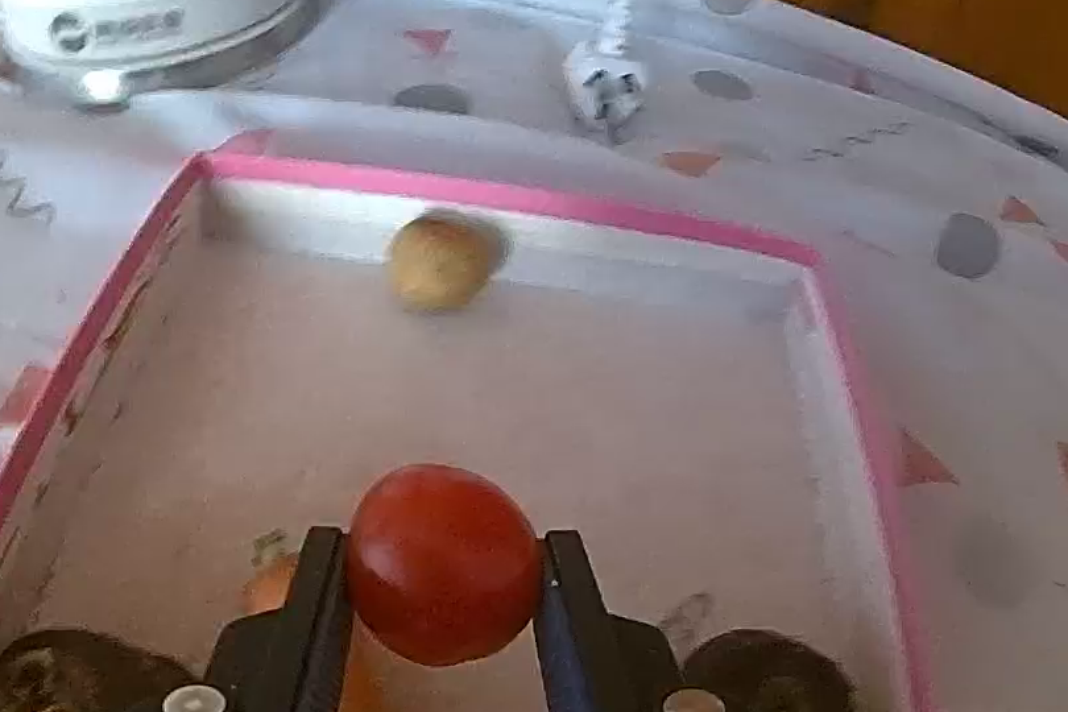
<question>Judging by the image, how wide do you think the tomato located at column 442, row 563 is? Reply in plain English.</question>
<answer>Side to side, the width of the tomato located at column 442, row 563 is about 27mm.</answer>
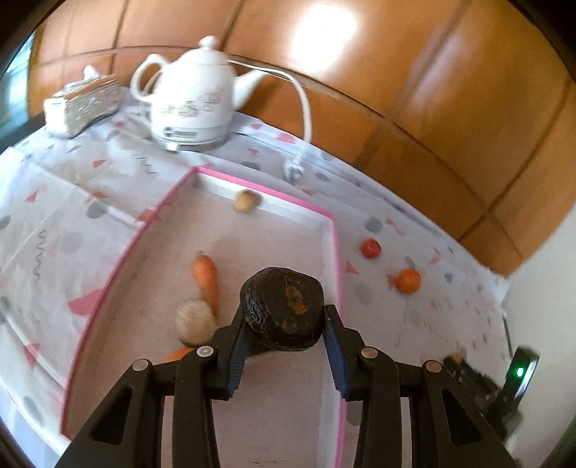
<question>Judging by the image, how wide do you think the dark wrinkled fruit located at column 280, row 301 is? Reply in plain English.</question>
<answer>Side to side, the width of the dark wrinkled fruit located at column 280, row 301 is about 40mm.</answer>
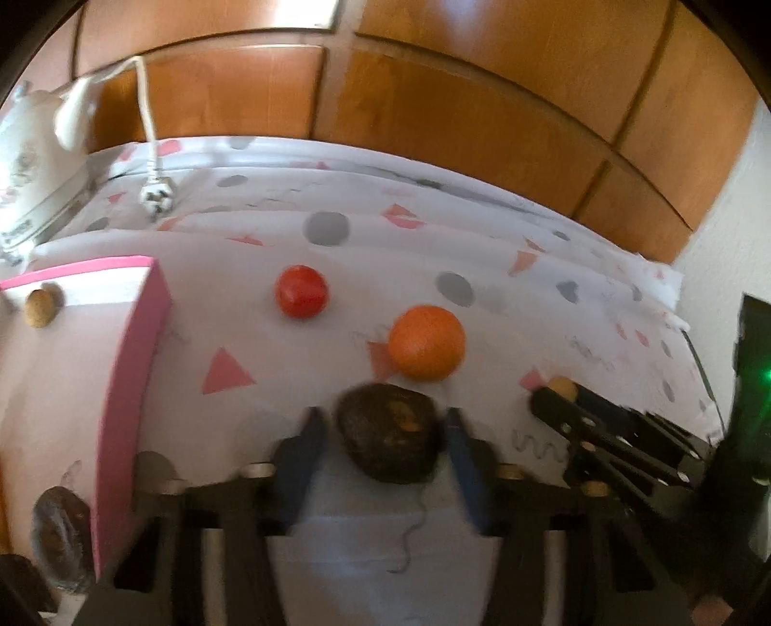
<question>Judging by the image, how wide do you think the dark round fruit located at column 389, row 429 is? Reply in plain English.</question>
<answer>Side to side, the width of the dark round fruit located at column 389, row 429 is about 38mm.</answer>
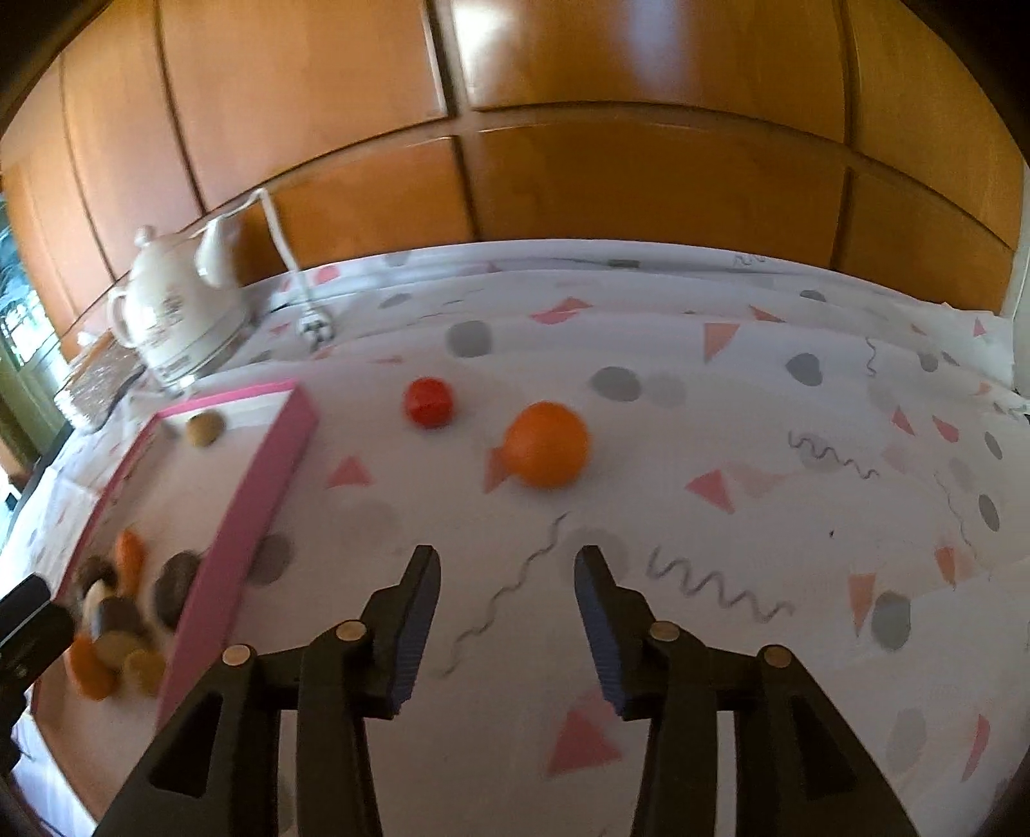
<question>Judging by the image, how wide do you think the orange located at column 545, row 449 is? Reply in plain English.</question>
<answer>Side to side, the width of the orange located at column 545, row 449 is about 36mm.</answer>
